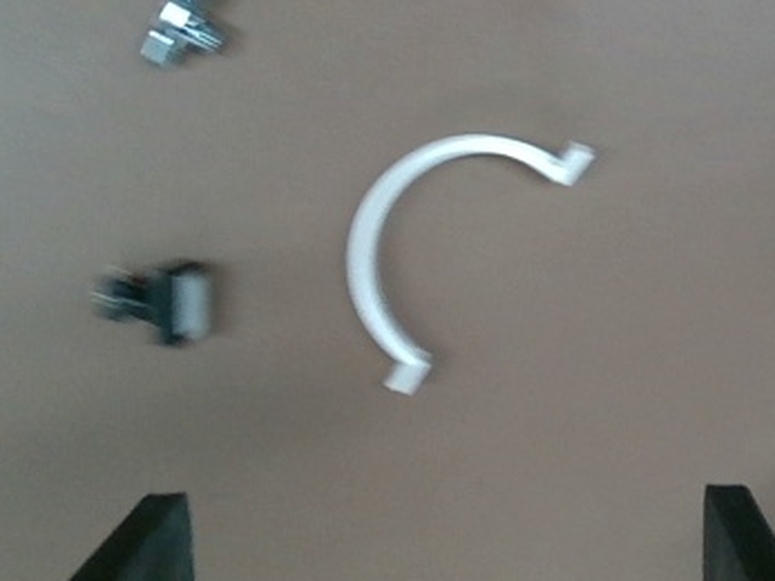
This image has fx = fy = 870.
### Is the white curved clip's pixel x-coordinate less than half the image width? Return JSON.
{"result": "no"}

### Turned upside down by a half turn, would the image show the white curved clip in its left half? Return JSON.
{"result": "yes"}

